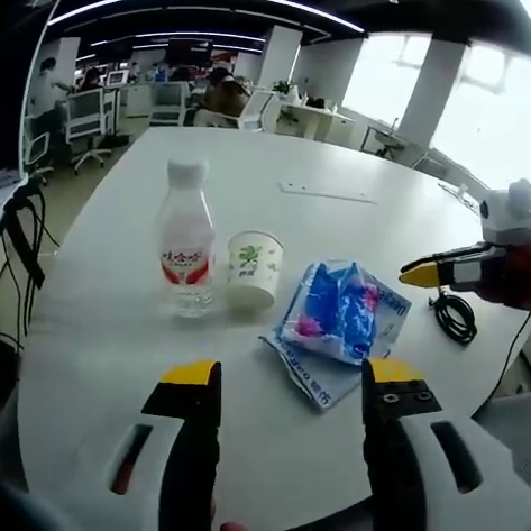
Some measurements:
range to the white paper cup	27 cm
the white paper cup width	6 cm
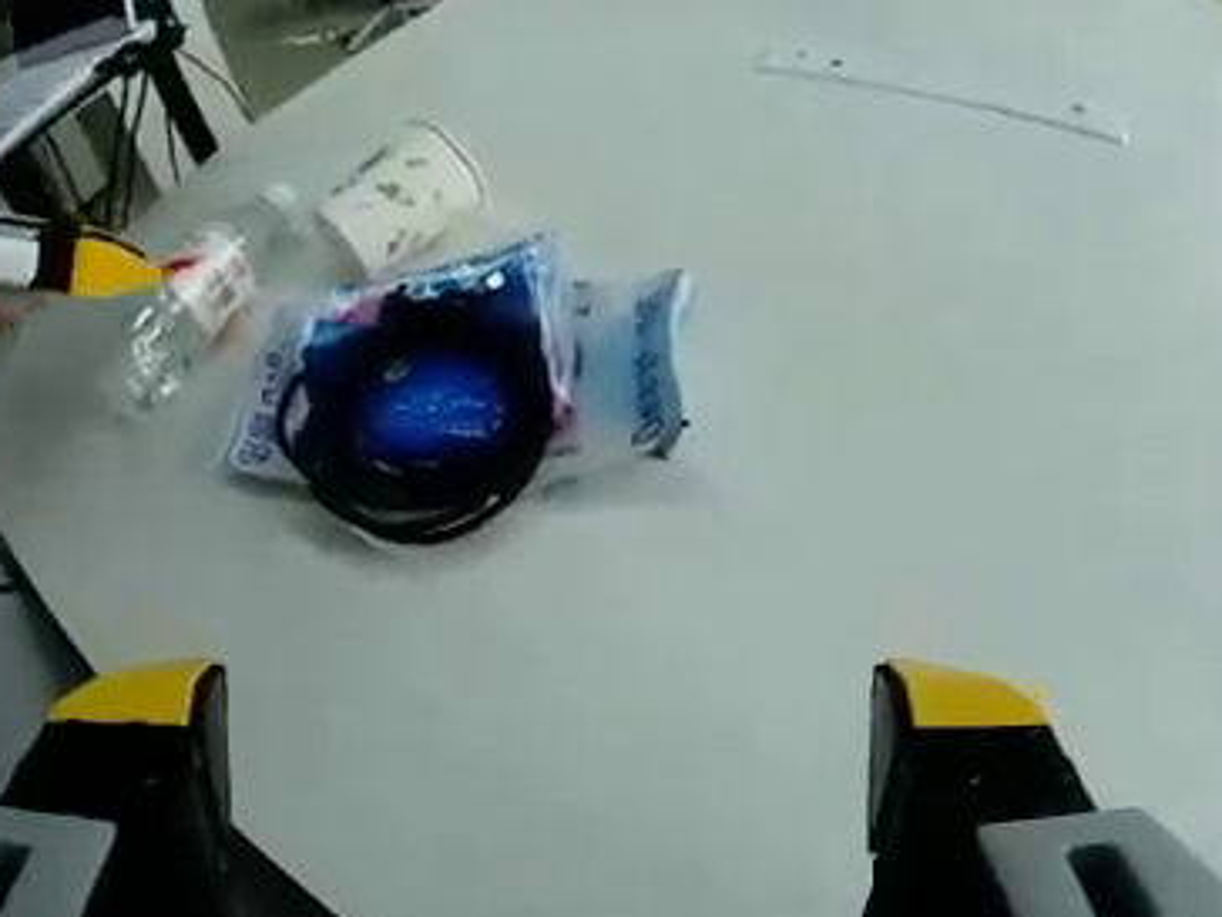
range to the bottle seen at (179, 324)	36 cm
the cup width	6 cm
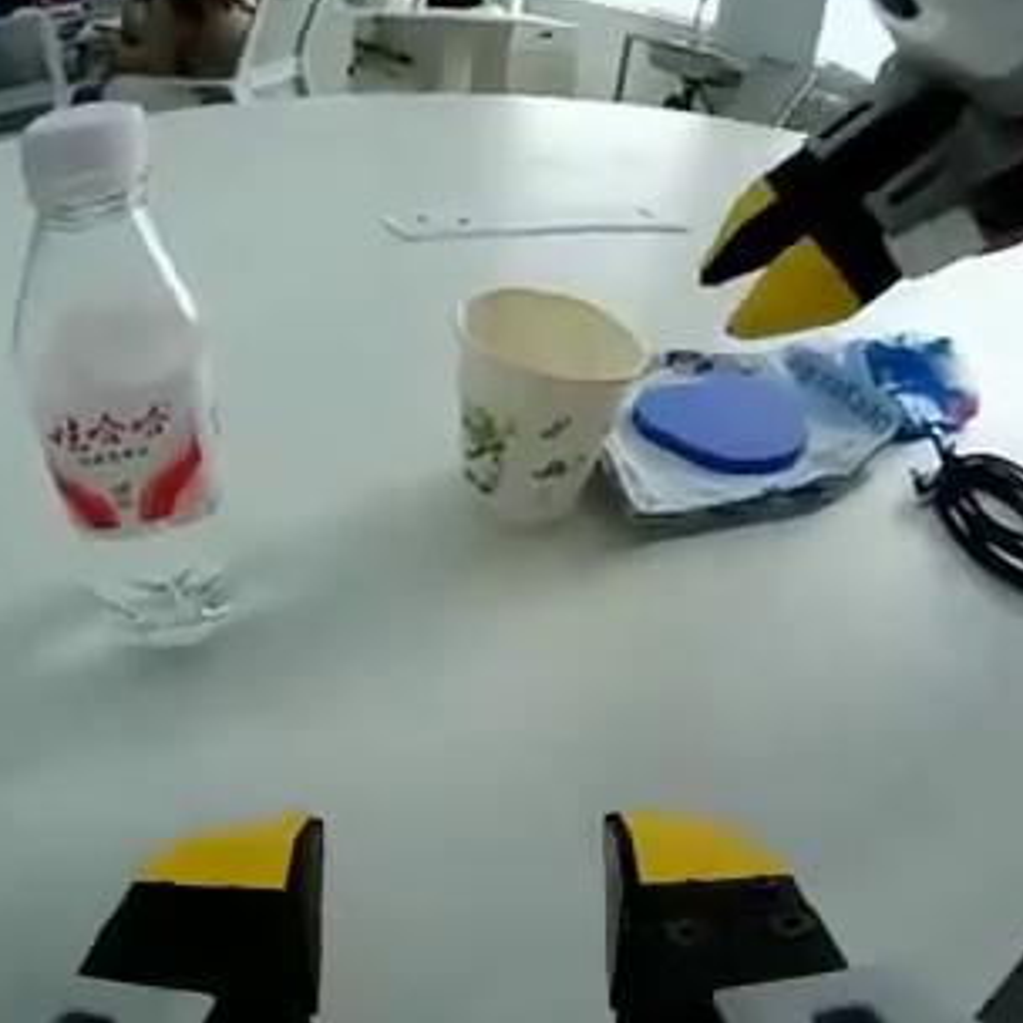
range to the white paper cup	26 cm
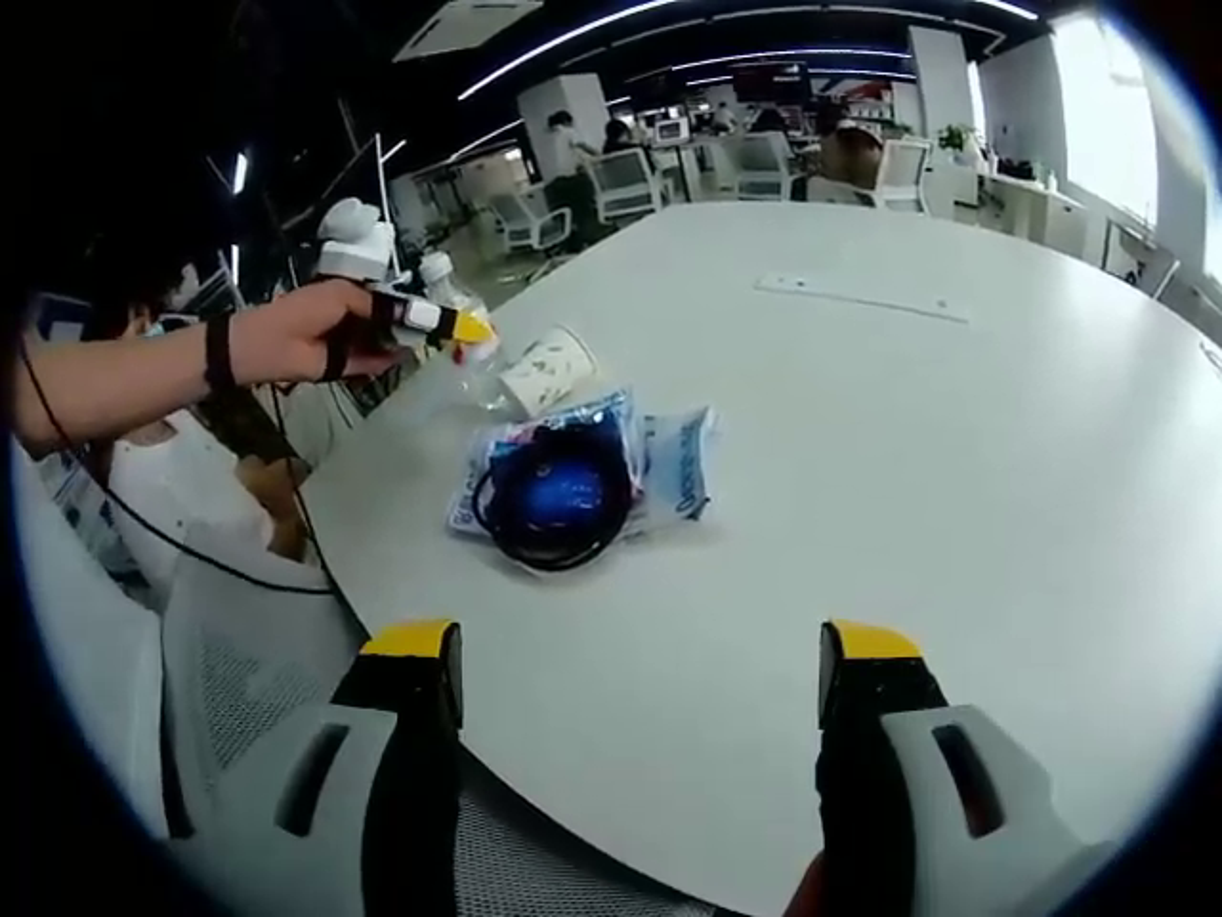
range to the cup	36 cm
